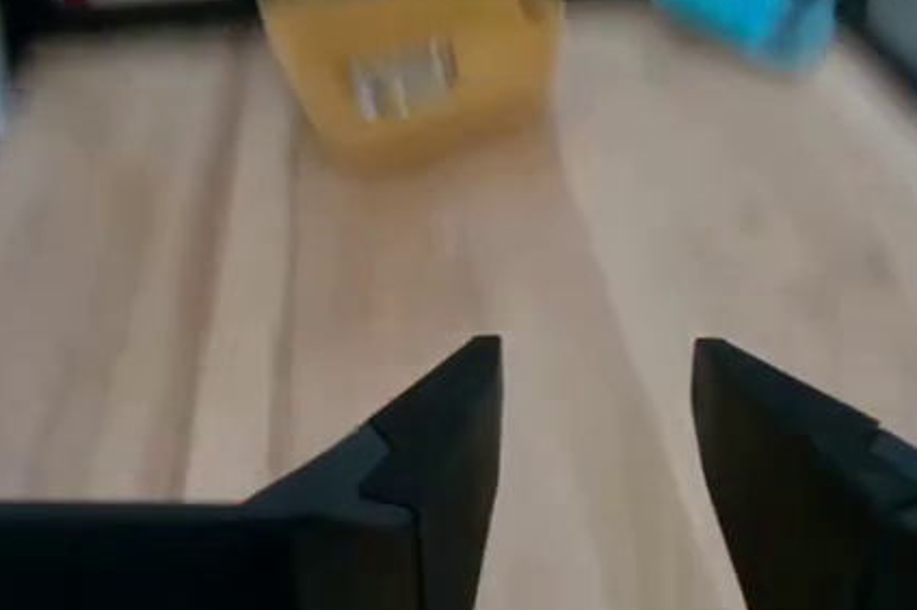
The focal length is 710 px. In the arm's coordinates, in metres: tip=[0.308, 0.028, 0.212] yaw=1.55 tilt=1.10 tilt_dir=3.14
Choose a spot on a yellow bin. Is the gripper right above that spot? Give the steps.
Yellow bin: at (407, 120)
Going straight down, the gripper lands: below the picture
Gap right in the picture ≈ -0.101 m
Gap up in the picture ≈ 0.309 m
Picture right, in the arm's axes = (cos(yaw), sin(yaw)) = (cos(1.55), sin(1.55)) = (0.021, 1.000)
Picture up, in the arm's axes = (-sin(yaw), cos(yaw)) = (-1.000, 0.021)
Move = gap right × picture right + gap up × picture up = -0.101 × (0.021, 1.000) + 0.309 × (-1.000, 0.021) = (-0.311, -0.095) m
Goal = tip + move = (0.308, 0.028) + (-0.311, -0.095) = (-0.003, -0.067) m
Distance to move = √((-0.311)² + (-0.095)²) = 0.325 m
Lined up (within 0.02 m)? 0.325 ≥ 0.02, so no
